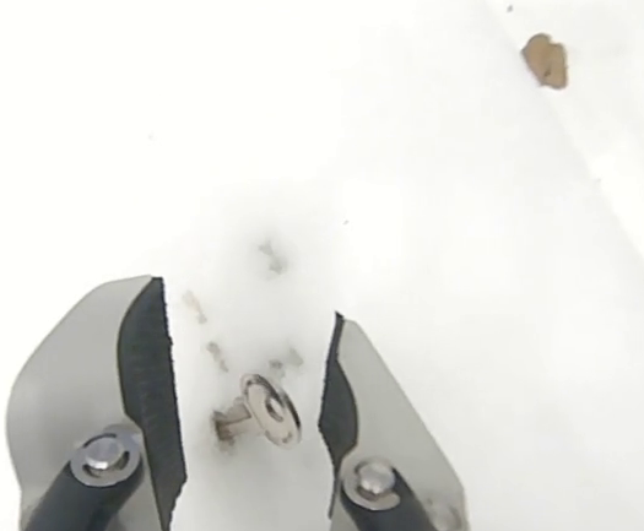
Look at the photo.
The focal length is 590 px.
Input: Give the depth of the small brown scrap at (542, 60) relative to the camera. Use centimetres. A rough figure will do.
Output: 16 centimetres
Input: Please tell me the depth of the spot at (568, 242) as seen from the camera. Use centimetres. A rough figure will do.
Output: 15 centimetres
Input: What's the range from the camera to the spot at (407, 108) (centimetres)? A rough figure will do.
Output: 16 centimetres
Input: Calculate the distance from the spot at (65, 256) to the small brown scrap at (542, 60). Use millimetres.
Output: 133 millimetres
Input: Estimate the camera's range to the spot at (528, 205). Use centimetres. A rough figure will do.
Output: 15 centimetres
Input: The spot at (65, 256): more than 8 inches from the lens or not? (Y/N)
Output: N
